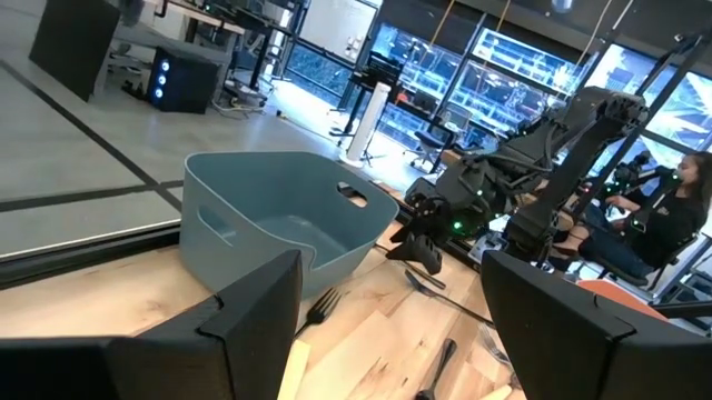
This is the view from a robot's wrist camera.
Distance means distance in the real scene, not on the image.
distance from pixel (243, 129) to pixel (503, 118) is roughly 2.73 m
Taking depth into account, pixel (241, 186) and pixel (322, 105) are 4.70 m apart.
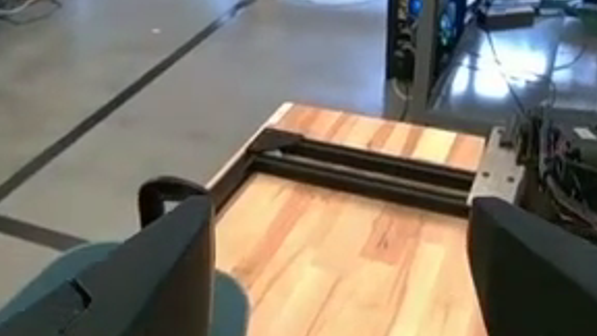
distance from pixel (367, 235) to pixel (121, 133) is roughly 1.90 m
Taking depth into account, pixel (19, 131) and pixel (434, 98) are 1.58 m apart.
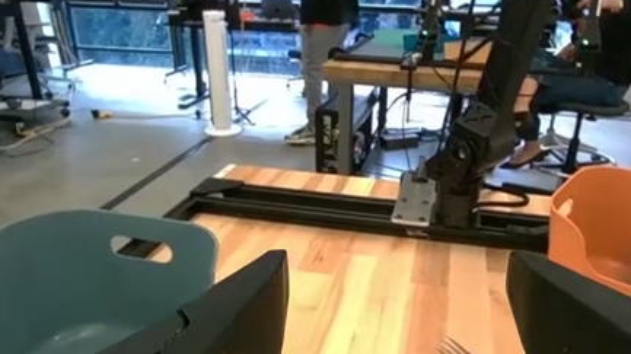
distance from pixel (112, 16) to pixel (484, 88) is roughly 4.90 m
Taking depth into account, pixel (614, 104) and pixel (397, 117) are 1.34 m apart.
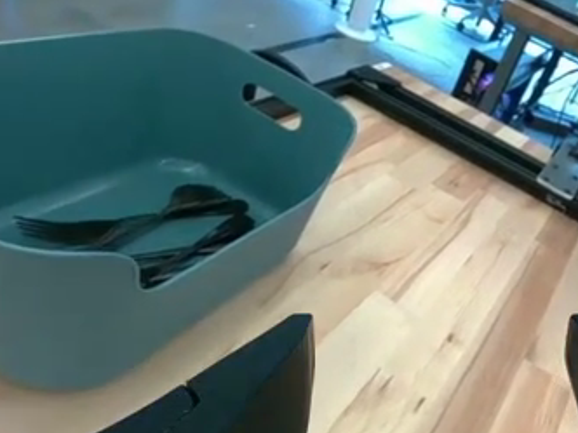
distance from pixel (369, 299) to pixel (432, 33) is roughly 4.03 m
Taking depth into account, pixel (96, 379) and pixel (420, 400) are 0.20 m apart.
